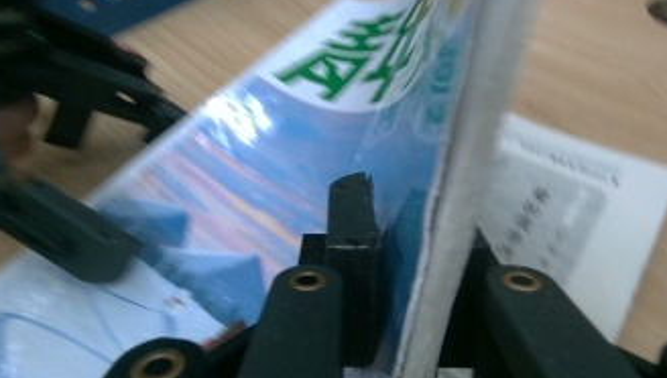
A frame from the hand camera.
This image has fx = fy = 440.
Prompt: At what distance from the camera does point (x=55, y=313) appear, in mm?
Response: 168 millimetres

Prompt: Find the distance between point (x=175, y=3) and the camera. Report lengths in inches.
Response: 12.8 inches

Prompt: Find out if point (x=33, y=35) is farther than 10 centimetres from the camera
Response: Yes

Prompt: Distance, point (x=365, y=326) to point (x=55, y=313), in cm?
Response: 14.2 centimetres

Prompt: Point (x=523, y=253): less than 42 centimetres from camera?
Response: Yes

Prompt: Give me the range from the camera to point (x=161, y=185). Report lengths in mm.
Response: 202 millimetres

